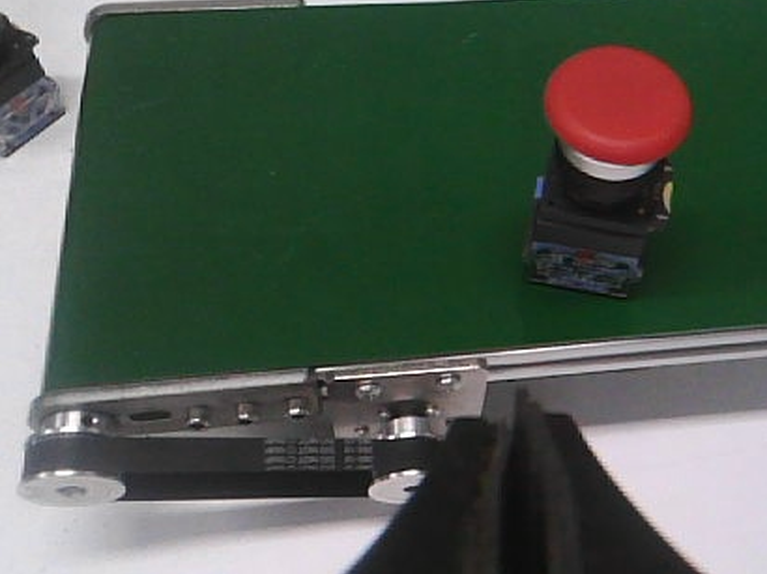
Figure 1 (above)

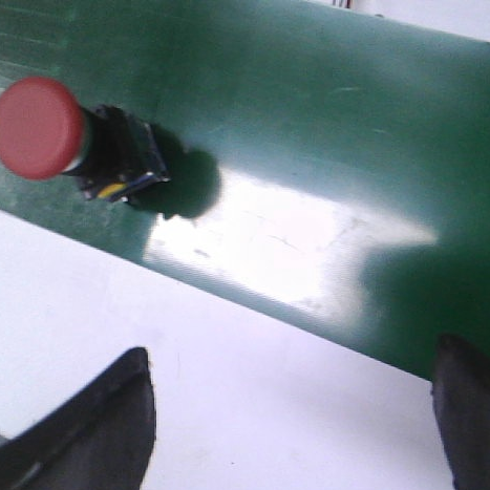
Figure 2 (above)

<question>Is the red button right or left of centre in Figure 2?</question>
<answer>left</answer>
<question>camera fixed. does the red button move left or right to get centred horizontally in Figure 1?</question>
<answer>left</answer>
